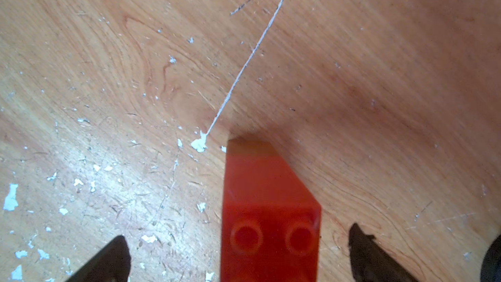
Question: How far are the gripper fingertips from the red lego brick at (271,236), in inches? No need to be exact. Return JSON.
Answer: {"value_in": 1}

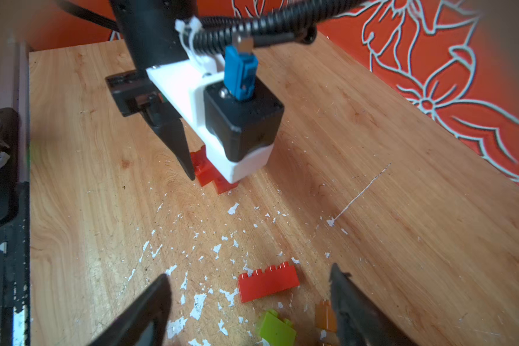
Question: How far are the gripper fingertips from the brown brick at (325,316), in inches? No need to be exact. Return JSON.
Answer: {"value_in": 6}

